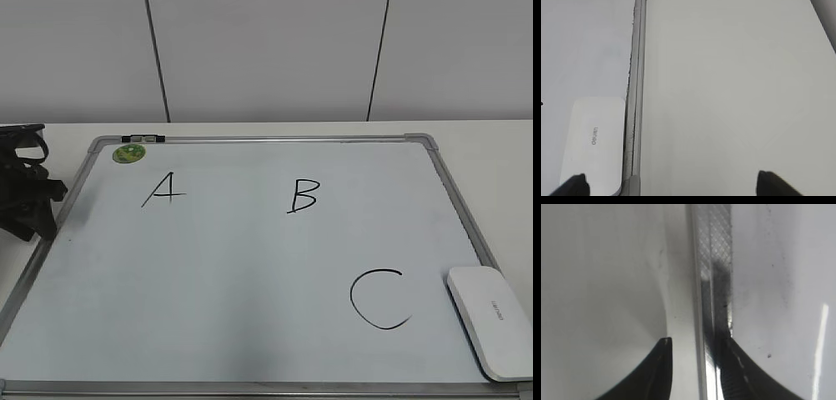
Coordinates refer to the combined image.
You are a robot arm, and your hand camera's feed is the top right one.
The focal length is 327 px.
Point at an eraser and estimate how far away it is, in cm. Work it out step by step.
Pixel: (594, 146)
Edge pixels: (565, 146), (622, 150)
Span in pixels = √((622 - 565)² + (150 - 146)²) = 57 px
True span ≈ 6.1 cm
Distance = focal length × true span / span in pixels = 327 × 6.1 / 57 = 35.0 cm
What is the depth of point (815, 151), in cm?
41.1
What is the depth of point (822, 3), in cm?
60.5
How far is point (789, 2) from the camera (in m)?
0.608
